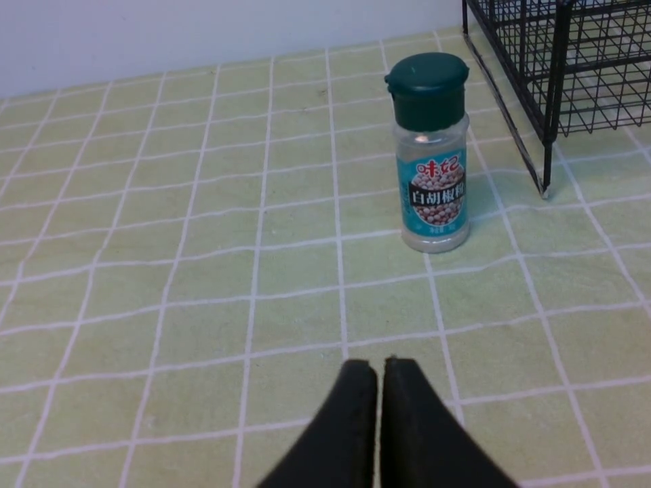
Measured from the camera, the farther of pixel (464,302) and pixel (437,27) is pixel (437,27).
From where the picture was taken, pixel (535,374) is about 0.268 metres away.
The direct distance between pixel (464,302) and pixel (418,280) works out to 0.029 metres.
